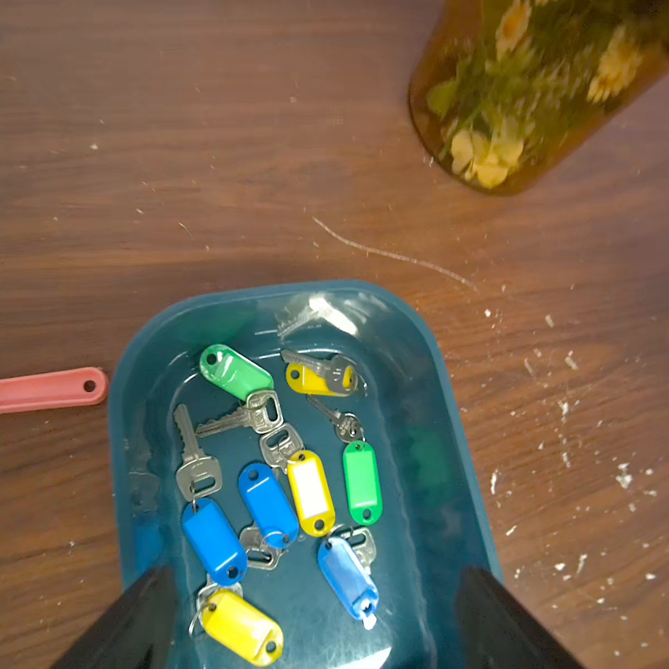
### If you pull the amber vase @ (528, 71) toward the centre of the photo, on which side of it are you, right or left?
left

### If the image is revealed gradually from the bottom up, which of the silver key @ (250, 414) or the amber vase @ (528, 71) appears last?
the amber vase

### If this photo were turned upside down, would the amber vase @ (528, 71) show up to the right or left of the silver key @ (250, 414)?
left

